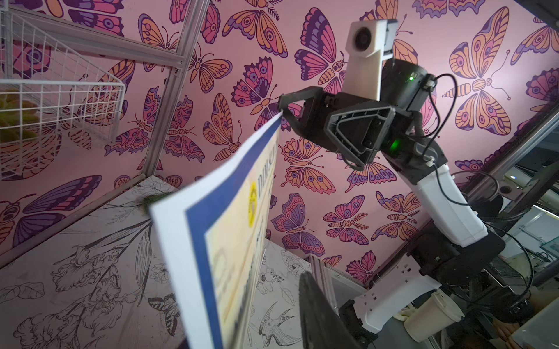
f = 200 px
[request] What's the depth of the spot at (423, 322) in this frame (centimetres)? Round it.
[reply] 71 cm
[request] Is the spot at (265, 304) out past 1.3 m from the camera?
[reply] No
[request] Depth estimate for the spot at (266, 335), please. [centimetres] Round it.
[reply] 49 cm
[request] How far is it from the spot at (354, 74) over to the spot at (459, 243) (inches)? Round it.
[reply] 14 in
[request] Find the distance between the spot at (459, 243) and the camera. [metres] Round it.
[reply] 0.36 m
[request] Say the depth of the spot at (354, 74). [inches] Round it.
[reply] 10 in
